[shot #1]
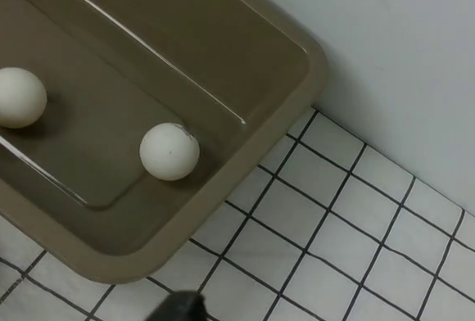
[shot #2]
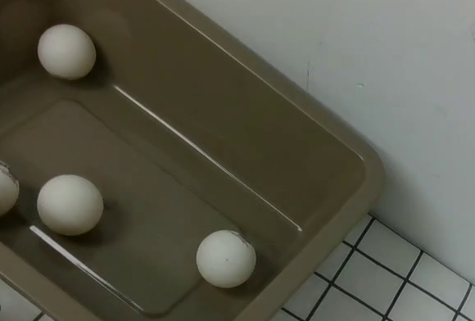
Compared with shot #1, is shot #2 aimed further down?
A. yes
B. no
B

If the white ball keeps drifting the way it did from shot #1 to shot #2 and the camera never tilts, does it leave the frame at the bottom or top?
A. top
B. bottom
B

